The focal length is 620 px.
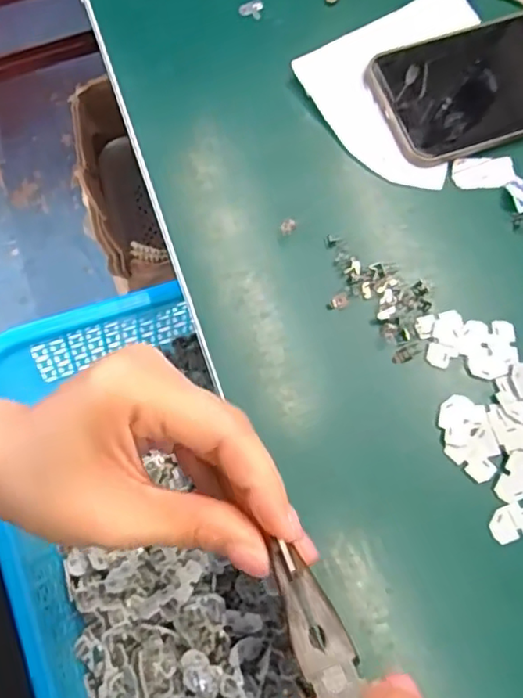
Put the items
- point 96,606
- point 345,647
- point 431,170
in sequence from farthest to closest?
1. point 96,606
2. point 431,170
3. point 345,647

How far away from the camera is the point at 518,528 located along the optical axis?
33.6cm

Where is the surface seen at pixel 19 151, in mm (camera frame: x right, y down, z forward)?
(-464, -378, 1131)

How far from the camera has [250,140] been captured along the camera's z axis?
364mm

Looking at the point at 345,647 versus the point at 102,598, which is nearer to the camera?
the point at 345,647

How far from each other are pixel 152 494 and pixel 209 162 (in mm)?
213

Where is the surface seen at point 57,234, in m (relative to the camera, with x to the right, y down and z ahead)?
(-0.368, -0.207, 1.081)

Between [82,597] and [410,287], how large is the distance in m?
0.290

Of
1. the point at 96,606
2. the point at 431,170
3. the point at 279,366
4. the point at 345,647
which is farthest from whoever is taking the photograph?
the point at 96,606

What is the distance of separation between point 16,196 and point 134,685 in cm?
91.2

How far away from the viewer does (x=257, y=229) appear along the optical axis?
35.4 centimetres

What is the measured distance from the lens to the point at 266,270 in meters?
0.351

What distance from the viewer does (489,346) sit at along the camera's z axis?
1.167 feet

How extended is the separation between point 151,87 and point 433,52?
178 mm

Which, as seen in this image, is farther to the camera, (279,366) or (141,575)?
(141,575)

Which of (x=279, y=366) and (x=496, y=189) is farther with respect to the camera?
(x=496, y=189)

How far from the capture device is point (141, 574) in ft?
1.407

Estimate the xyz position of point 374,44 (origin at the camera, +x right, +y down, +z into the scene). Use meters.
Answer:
(0.071, -0.191, 0.388)

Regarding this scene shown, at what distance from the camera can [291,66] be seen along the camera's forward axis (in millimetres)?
374

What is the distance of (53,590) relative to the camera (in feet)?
1.359

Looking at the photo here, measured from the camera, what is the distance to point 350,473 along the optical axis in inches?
13.43

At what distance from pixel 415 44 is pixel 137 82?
176 millimetres

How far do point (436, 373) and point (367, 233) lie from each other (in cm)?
8.7
